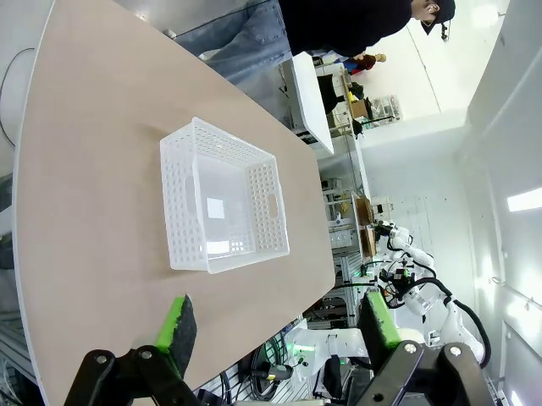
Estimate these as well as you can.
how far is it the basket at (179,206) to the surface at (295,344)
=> 86.0 centimeters
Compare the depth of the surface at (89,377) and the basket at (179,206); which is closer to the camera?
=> the surface at (89,377)
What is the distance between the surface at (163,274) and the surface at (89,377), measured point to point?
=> 33.1 centimeters
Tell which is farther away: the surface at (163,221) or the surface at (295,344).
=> the surface at (295,344)
